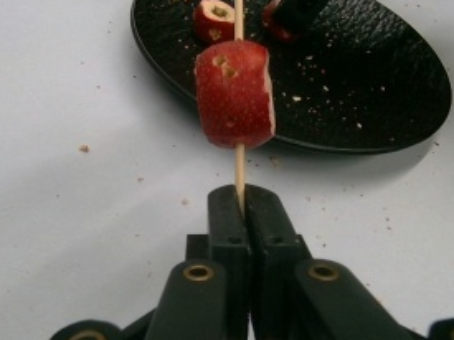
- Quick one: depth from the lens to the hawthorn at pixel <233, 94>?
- About 8.8cm from the camera.
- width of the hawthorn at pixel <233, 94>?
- 1.9cm or so.
